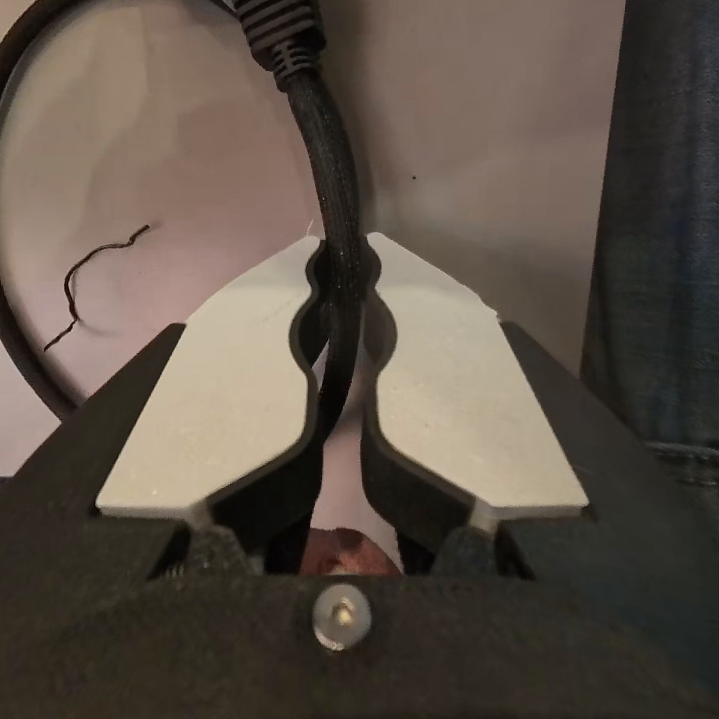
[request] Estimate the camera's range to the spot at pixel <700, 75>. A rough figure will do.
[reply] That's 5 inches.
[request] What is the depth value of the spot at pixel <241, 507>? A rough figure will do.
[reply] It's about 3 inches away.
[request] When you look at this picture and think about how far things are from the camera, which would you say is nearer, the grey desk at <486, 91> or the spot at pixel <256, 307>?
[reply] The closer one is the spot at pixel <256, 307>.
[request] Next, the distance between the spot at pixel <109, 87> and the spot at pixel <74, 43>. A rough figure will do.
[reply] It comes to 1 inch.
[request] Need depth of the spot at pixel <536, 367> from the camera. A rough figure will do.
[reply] The camera is 3 inches from the spot at pixel <536, 367>.
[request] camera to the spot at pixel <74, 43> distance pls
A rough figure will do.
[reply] Around 7 inches.
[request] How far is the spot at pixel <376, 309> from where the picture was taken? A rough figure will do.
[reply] I'd estimate 4 inches.
